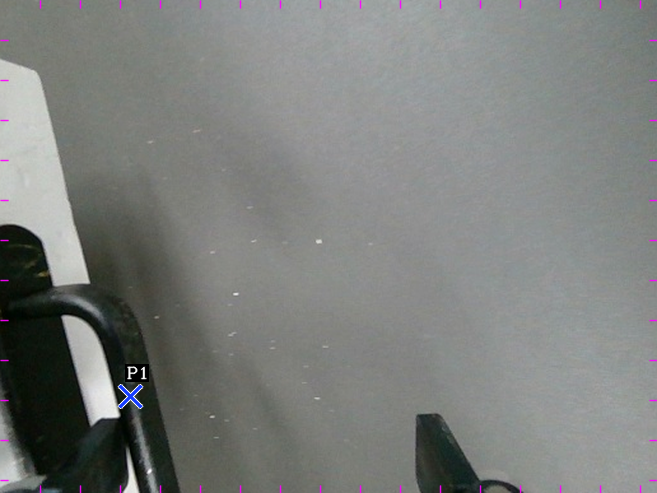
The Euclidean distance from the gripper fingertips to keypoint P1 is 5 cm.
